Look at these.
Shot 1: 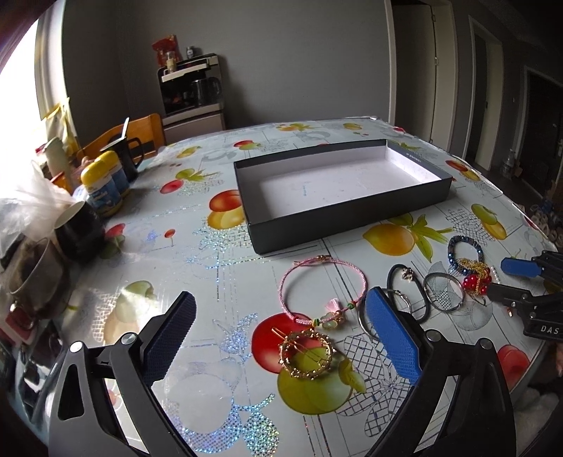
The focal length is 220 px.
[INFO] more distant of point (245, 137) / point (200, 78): point (200, 78)
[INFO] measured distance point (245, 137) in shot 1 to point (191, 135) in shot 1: 25.4in
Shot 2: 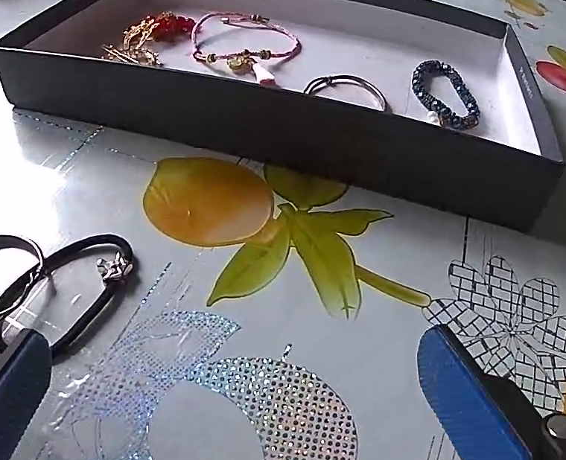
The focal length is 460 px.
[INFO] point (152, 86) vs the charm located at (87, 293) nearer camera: the charm located at (87, 293)
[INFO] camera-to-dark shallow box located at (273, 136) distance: 7.8in
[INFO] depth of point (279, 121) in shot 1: 54.5in
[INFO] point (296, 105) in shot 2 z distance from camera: 7.2in
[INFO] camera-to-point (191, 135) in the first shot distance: 39.6in
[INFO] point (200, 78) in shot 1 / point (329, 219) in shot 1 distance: 52.8in
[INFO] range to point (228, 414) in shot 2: 5.2in
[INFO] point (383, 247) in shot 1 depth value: 8.3in
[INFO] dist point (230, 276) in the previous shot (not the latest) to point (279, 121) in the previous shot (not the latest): 56.8in
